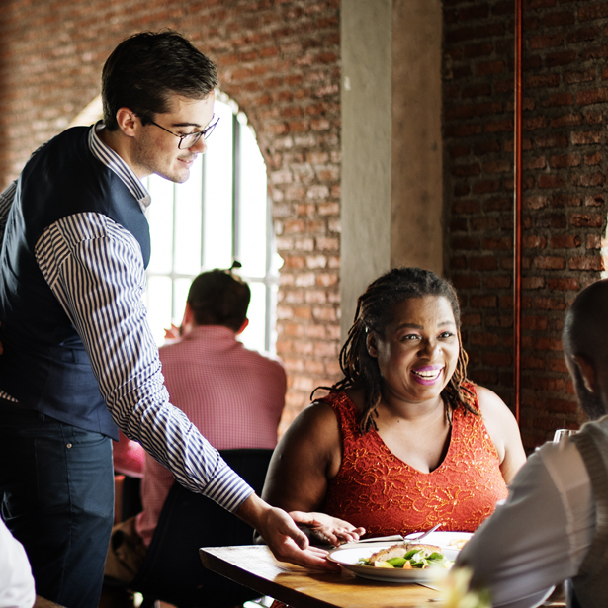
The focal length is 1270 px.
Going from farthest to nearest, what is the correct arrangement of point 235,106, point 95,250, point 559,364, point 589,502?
point 235,106
point 559,364
point 95,250
point 589,502

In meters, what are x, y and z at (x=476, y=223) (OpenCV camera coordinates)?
(0.65, -0.30, 4.84)

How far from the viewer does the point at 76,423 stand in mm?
2766

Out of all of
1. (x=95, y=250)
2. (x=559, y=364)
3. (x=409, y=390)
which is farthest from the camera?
(x=559, y=364)

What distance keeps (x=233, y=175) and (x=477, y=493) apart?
154 inches

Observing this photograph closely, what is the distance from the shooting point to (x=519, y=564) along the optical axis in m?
1.96

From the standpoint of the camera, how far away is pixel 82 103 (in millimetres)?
7518

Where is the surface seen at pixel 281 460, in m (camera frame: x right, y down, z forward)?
(-0.05, 0.38, 3.05)

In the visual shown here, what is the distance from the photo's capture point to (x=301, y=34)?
5.79 m

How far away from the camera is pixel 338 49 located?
5538mm

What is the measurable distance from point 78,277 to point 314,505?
860 millimetres

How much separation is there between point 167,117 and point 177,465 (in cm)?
75

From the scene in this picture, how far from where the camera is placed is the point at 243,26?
6.17 m

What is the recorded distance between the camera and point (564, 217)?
176 inches

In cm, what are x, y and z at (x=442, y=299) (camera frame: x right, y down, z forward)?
(35, -1, 321)

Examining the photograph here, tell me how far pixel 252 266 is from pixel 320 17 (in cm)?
142

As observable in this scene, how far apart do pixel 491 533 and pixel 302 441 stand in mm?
1089

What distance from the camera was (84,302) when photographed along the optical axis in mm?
2559

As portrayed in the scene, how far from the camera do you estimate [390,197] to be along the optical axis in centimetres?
507

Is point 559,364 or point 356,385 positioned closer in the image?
point 356,385

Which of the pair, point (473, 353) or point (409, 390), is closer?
point (409, 390)

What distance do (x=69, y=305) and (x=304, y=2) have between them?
11.5ft

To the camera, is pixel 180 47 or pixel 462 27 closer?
pixel 180 47
